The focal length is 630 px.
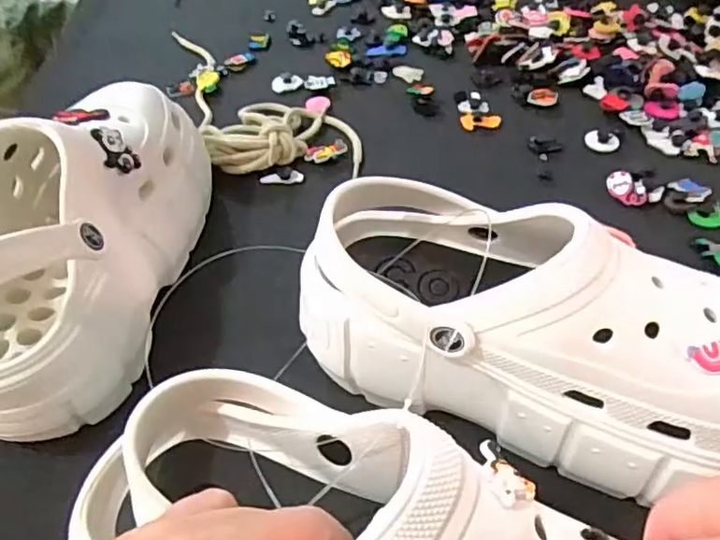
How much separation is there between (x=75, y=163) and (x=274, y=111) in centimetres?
22.2

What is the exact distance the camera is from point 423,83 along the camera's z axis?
0.569 meters

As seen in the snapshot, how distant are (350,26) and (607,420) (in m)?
0.509

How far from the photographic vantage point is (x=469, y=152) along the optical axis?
0.501 m

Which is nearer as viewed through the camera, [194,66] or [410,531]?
[410,531]

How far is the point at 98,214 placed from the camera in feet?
1.131

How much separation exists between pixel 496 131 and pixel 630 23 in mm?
212

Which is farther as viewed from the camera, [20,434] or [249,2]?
[249,2]

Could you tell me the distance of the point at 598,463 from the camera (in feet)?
0.921

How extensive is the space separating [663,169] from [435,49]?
0.815 ft

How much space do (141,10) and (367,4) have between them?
0.253 meters

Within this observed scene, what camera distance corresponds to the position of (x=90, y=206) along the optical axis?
1.120 ft

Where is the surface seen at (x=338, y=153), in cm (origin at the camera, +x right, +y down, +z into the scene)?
(-1.7, -9.2, 49.8)

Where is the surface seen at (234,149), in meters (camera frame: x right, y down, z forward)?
(-0.096, -0.093, 0.481)

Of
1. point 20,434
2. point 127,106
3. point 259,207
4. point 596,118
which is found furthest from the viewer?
point 596,118

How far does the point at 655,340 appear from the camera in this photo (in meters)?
0.255

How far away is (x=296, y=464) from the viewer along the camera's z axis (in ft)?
0.853

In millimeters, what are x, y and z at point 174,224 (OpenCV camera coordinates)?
(-120, -29, 405)

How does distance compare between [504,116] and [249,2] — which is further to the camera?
[249,2]

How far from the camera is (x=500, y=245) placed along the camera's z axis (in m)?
0.330

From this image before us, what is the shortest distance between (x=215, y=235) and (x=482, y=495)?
0.303 meters

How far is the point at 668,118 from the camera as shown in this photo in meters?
0.521

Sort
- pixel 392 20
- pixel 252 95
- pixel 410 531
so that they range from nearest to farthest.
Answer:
pixel 410 531 → pixel 252 95 → pixel 392 20
